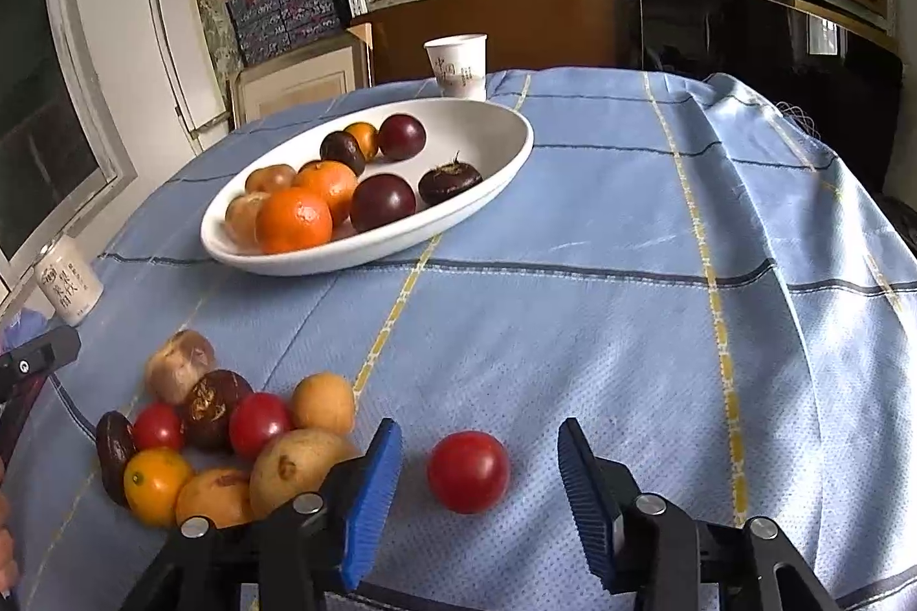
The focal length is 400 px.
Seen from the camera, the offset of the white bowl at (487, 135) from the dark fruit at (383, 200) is 0.058 m right, 0.087 m up and 0.093 m forward.
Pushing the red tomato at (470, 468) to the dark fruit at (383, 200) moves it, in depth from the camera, farther
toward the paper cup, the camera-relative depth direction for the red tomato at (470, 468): farther
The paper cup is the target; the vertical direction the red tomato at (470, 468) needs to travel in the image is up.
